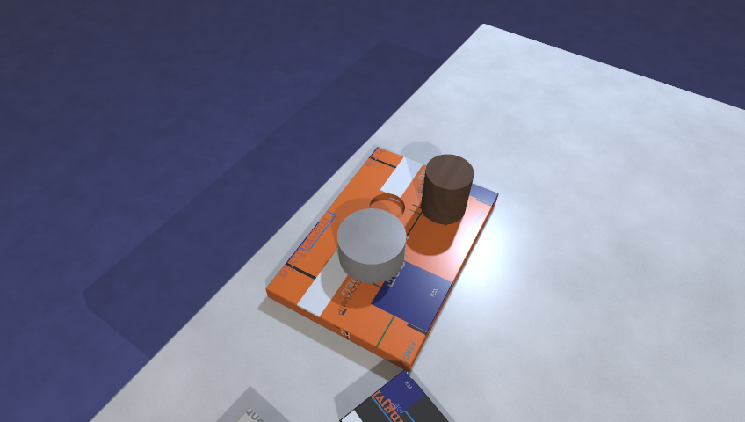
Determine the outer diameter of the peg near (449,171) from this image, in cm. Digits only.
3.3
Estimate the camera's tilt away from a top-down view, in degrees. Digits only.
39
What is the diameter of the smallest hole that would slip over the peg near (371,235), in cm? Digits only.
4.5
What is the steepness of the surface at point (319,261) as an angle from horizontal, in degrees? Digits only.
0
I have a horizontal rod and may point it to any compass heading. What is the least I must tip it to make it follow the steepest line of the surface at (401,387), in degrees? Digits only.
0
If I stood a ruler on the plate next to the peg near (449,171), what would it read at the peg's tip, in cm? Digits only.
3.8
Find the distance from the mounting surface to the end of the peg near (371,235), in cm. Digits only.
2.3
